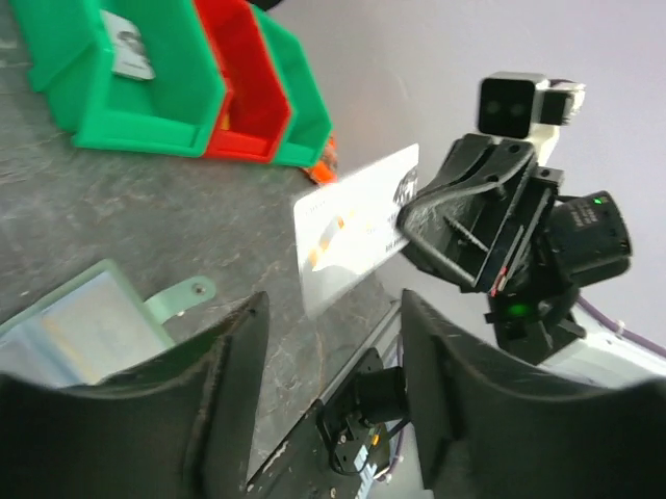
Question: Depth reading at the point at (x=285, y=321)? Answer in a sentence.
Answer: The estimated depth of the point at (x=285, y=321) from the camera is 45.6 cm.

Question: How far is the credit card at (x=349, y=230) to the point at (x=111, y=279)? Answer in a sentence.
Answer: The Euclidean distance from the credit card at (x=349, y=230) to the point at (x=111, y=279) measures 19.6 cm.

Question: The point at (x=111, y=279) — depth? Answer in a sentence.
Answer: The picture puts the point at (x=111, y=279) at a depth of 28.3 cm.

